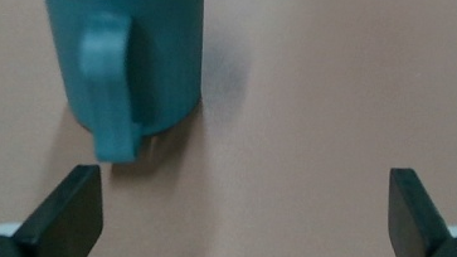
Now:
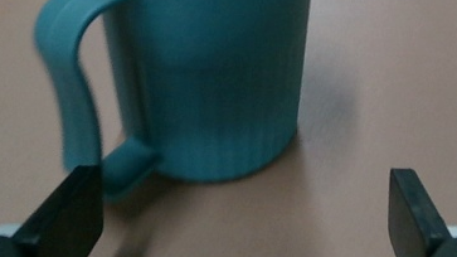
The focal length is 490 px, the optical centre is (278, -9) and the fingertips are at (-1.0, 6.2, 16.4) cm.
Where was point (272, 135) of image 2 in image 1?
[176, 107]
